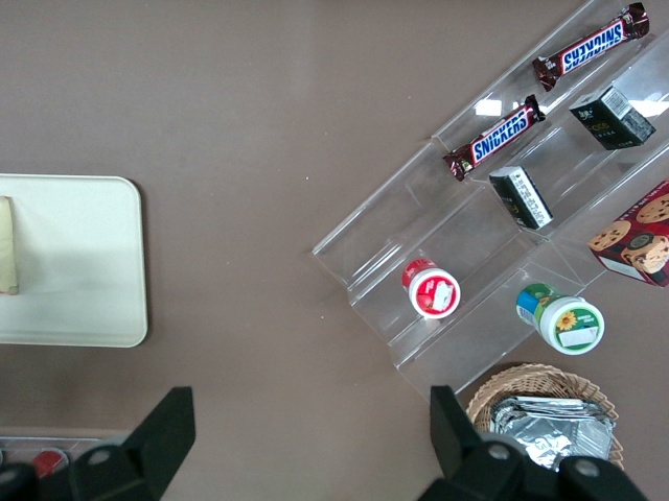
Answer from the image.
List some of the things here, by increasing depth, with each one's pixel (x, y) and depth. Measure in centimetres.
- white green-labeled jar: [570, 325]; 37.4 cm
- white red-labeled jar: [432, 290]; 41.1 cm
- small black box: [518, 194]; 43.8 cm
- chocolate candy bar: [466, 158]; 51.1 cm
- clear plastic tray: [421, 210]; 59.5 cm
- brown wicker basket: [538, 380]; 61.7 cm

